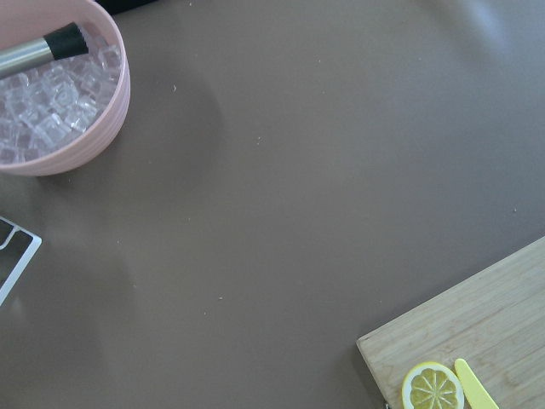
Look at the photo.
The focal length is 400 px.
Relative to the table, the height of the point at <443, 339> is 0.7 in.
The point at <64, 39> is 4.4 in above the table.
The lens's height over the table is 16.4 in.
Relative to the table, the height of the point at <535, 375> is 0.7 in.
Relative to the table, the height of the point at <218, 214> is 0.0 in.
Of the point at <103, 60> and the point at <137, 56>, the point at <137, 56> is lower.
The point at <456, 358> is 0.8 in above the table.
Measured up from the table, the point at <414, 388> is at 0.9 in.
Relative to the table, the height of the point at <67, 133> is 3.0 in.
